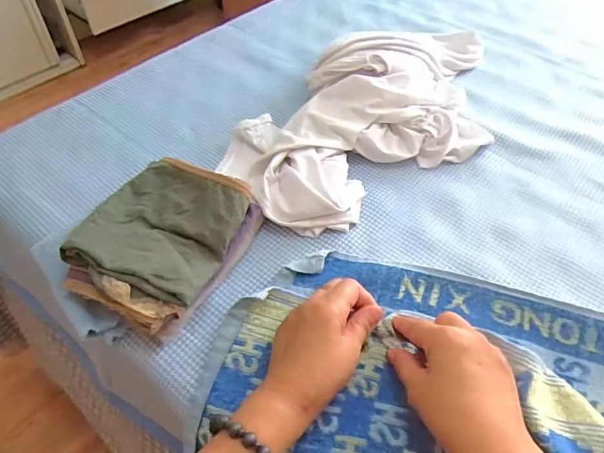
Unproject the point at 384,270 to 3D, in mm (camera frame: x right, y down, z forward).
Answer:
(83, 44, 457)

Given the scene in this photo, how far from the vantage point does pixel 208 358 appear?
406 mm

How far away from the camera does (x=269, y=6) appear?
811 mm

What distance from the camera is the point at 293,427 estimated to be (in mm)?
331

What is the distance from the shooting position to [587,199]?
53.2cm

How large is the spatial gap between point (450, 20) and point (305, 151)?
0.474m

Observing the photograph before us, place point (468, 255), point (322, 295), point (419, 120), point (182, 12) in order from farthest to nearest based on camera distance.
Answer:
point (182, 12)
point (419, 120)
point (468, 255)
point (322, 295)

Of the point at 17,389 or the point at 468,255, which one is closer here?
the point at 468,255

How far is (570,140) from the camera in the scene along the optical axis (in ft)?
1.956

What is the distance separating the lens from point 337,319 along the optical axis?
36.5cm

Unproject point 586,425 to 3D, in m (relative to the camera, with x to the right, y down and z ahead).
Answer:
(0.223, 0.155, 0.356)

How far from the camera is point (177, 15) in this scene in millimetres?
1578

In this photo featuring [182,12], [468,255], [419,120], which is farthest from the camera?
[182,12]

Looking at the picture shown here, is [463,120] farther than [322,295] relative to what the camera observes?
Yes

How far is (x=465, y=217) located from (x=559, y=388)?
0.202 metres

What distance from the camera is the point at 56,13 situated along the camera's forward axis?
4.288 ft

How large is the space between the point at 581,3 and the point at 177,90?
0.739 metres

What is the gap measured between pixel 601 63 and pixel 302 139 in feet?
1.763

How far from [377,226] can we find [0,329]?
2.012 feet

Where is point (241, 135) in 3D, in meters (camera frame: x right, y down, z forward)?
(-0.074, -0.112, 0.560)

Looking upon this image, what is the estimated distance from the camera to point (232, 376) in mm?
389

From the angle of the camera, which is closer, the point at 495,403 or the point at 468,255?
the point at 495,403

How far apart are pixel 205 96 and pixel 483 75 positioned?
0.413 meters
